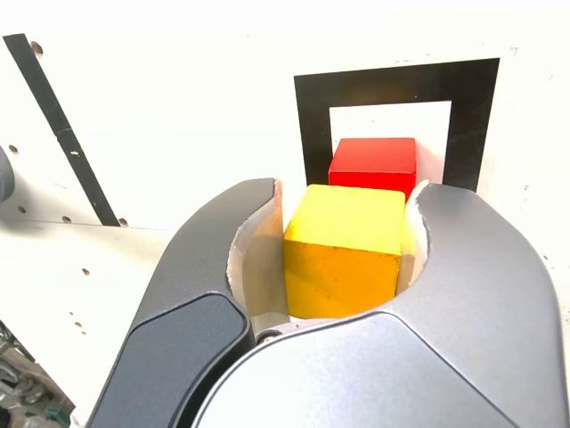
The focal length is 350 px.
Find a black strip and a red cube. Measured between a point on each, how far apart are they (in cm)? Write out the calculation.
Black strip: pixel (19, 46), depth ≈ 22.5 cm
Red cube: pixel (365, 162), depth ≈ 16.5 cm
Offset across the image ≈ 22.7 cm
Depth offset = 22.5 − 16.5 = 6.0 cm
Straight-line distance = √(offset across the image² + depth offset²) = √(22.7² + 6.0²) = 23.5 cm
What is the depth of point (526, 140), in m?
0.17
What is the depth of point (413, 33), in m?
0.16
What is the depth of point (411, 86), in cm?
17.3
